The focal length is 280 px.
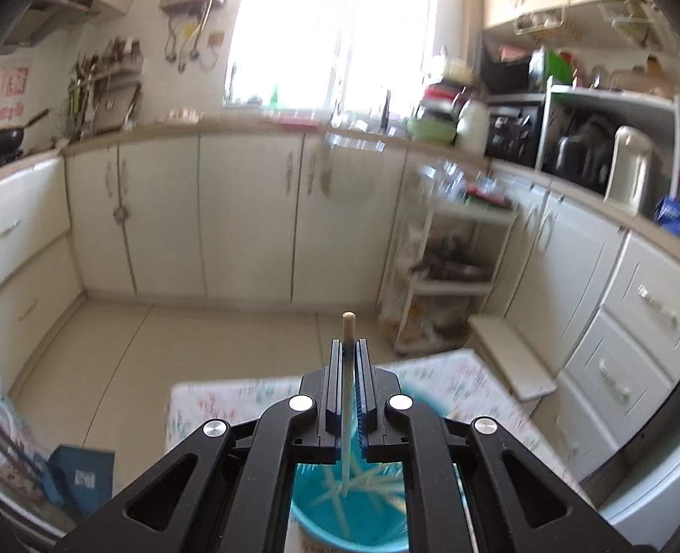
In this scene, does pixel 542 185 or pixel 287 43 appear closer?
pixel 542 185

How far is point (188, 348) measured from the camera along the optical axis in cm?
92.1

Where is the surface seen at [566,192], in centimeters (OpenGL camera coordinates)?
(67.4, 25.2, -59.3)

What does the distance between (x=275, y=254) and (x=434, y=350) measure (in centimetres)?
73.1

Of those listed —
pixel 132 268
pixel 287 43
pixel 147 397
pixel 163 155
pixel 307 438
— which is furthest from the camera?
pixel 287 43

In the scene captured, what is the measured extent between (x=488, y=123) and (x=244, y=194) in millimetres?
1031

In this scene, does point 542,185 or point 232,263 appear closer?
point 542,185

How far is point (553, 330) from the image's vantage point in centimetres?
64.9

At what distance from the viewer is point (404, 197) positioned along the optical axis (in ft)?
3.251

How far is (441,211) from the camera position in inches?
30.28

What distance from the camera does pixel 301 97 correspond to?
1246mm

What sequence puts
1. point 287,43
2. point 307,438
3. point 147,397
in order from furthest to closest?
point 287,43 → point 147,397 → point 307,438

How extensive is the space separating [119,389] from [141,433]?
0.209 meters

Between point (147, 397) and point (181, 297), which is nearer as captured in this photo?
point (147, 397)

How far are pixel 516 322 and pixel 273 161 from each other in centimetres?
101.3

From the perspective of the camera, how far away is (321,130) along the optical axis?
0.843 meters

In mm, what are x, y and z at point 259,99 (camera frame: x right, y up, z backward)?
(-434, 945, -1216)

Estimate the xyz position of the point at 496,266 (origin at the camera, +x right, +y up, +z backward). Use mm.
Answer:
(588, 38, -923)

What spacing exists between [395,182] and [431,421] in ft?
3.239

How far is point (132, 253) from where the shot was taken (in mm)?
936

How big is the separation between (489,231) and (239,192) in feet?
3.131

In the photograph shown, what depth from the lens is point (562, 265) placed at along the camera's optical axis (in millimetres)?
628

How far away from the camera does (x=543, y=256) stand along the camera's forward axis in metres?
0.711
